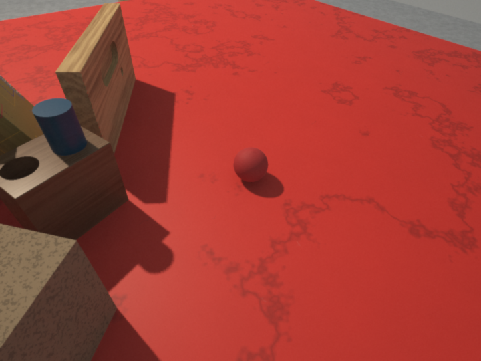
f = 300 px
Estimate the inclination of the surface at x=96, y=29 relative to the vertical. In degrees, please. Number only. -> 90
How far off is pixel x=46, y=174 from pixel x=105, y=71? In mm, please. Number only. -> 198
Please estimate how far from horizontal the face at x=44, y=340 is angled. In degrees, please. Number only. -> 90
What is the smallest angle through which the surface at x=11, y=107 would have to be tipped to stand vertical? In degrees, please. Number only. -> 21
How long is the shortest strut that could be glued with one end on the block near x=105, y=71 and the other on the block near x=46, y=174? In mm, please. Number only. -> 24
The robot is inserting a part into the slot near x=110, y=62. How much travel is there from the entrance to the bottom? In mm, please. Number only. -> 8
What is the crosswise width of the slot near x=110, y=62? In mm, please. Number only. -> 28
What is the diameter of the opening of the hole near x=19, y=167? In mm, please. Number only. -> 28
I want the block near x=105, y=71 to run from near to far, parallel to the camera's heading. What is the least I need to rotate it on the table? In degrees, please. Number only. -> 9
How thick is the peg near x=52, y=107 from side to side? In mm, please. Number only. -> 28
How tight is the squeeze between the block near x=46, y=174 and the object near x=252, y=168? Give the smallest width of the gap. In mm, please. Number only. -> 119
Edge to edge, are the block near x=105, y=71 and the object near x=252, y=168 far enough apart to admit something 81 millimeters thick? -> Yes.
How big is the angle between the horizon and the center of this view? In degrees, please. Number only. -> 45
